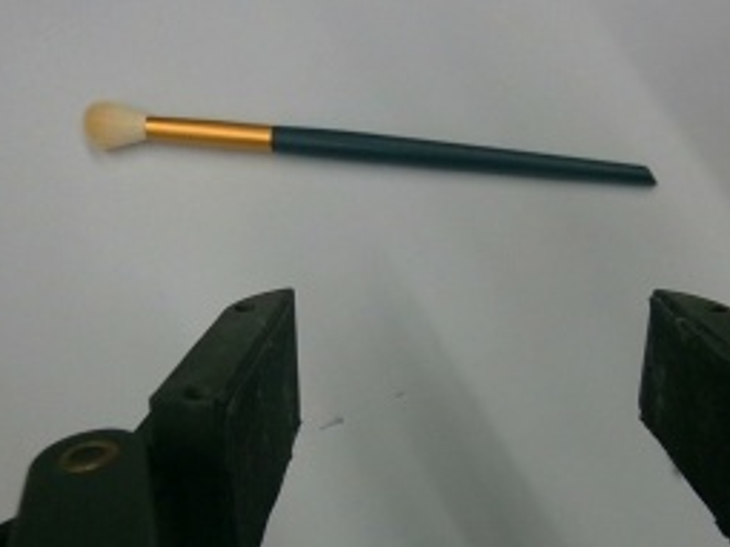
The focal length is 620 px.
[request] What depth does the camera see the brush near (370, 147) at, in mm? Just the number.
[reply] 175
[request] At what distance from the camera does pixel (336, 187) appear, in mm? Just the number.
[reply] 178
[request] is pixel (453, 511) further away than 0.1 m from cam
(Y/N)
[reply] Y
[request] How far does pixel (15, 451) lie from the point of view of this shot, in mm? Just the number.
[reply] 167
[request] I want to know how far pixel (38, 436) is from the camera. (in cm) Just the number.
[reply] 16.7
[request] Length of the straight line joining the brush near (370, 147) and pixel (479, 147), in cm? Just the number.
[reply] 3.1
